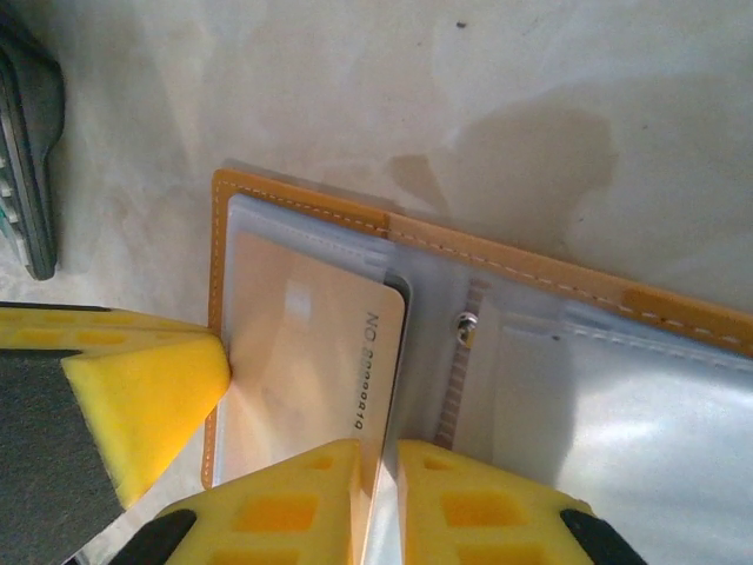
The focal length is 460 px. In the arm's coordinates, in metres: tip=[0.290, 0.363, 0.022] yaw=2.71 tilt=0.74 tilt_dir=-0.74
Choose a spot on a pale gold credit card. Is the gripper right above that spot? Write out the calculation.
Pale gold credit card: pixel (306, 341)
Going straight down, the gripper lands at: (387, 457)
Offset right in the image: about -0.023 m
Offset up in the image: about 0.019 m
Image right, in the arm's axes = (cos(yaw), sin(yaw)) = (cos(2.71), sin(2.71)) = (-0.908, 0.418)
Image up, in the arm's axes = (-sin(yaw), cos(yaw)) = (-0.418, -0.908)
Move = offset right * image right + offset up * image up = -0.023 * (-0.908, 0.418) + 0.019 * (-0.418, -0.908) = (0.013, -0.027) m
Goal = tip + move = (0.290, 0.363) + (0.013, -0.027) = (0.303, 0.336) m
Length of the move = sqrt(0.013^2 + (-0.027)^2) = 0.030 m
Lined up (within 0.02 m)? 0.030 >= 0.02, so no
